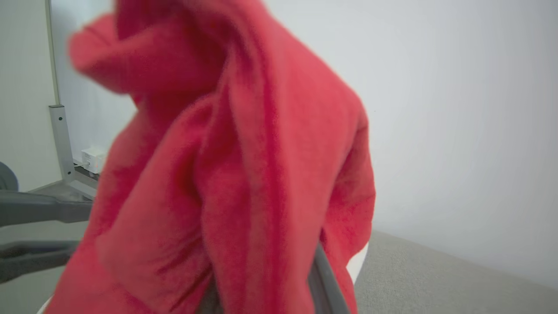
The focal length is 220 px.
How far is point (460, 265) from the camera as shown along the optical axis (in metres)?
0.426

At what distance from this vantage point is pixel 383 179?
581mm

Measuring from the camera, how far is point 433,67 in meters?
0.464

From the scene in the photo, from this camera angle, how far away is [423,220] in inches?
22.81

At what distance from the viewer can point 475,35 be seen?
417 millimetres

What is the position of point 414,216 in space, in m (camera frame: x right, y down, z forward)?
(0.388, 0.119, 0.585)

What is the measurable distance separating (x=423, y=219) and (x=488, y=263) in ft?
0.731

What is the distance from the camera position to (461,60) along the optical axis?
0.441 meters

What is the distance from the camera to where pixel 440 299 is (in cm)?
33.0

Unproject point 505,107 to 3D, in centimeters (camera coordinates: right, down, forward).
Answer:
(51.1, -15.0, 43.9)

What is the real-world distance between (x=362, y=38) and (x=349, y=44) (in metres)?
0.030

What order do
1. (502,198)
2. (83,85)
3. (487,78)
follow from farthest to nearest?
(83,85) > (502,198) > (487,78)

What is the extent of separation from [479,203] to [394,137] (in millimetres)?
279

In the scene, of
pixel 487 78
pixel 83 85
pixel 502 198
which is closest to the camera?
pixel 487 78

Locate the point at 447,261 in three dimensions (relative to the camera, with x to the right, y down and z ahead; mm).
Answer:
(364, 188, 433)

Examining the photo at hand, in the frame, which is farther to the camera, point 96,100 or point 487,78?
point 96,100

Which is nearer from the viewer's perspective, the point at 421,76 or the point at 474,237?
the point at 421,76

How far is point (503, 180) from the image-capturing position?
48.4 cm

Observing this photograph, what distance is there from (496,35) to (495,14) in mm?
42

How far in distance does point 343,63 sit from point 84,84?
3.269ft

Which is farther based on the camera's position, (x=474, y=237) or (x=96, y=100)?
(x=96, y=100)

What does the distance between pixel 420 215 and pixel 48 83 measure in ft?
4.108

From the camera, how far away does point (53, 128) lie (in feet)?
2.350
